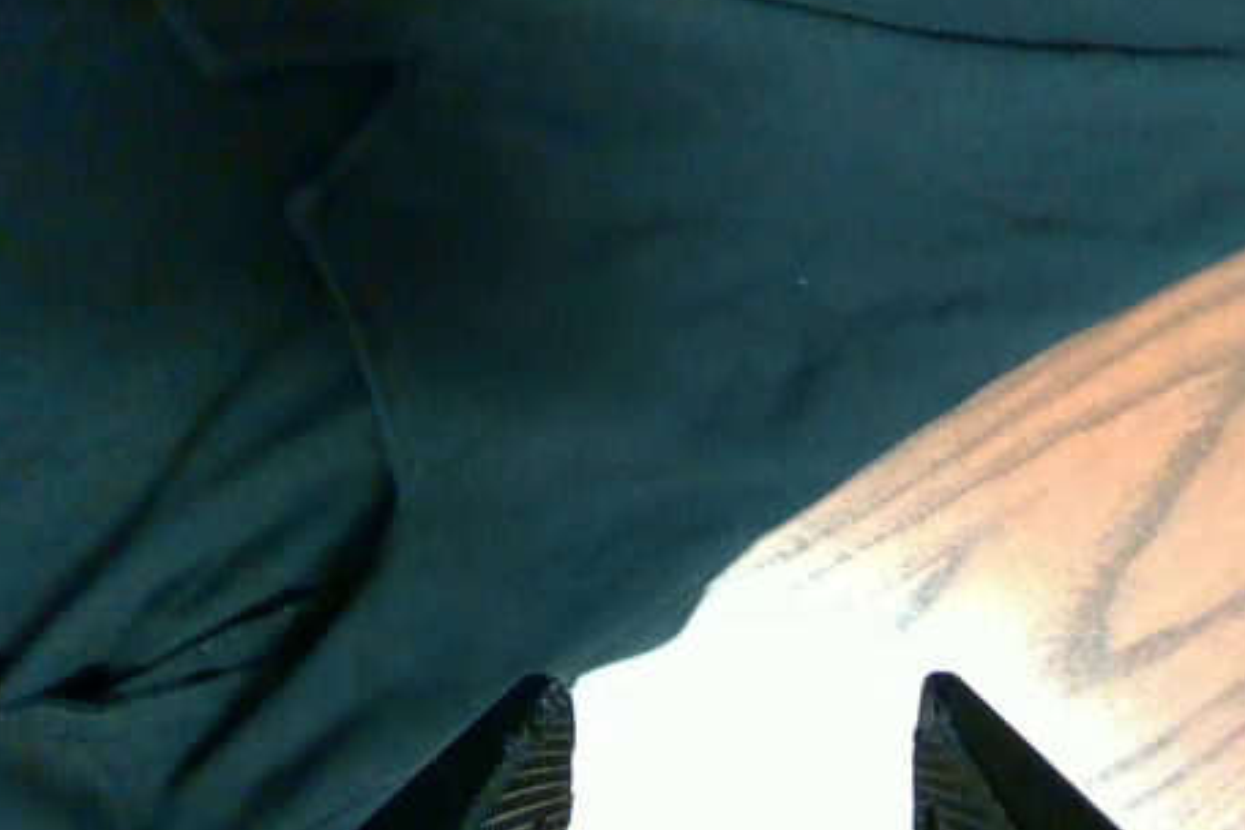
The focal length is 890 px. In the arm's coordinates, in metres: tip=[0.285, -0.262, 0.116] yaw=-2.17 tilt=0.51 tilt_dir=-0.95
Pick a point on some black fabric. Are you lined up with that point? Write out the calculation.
Black fabric: at (438, 244)
Spot straight below the gripper: (625, 552)
Gap right in the image ~ -0.045 m
Gap up in the image ~ 0.073 m
Image right, in the arm's axes = (cos(yaw), sin(yaw)) = (cos(-2.17), sin(-2.17)) = (-0.564, -0.826)
Image up, in the arm's axes = (-sin(yaw), cos(yaw)) = (0.826, -0.564)
Move = gap right * image right + gap up * image up = -0.045 * (-0.564, -0.826) + 0.073 * (0.826, -0.564) = (0.086, -0.004) m
Goal = tip + move = (0.285, -0.262) + (0.086, -0.004) = (0.371, -0.266) m
Distance to move = sqrt(0.086**2 + (-0.004)**2) = 0.086 m
Lined up (within 0.02 m)? 0.086 >= 0.02, so no
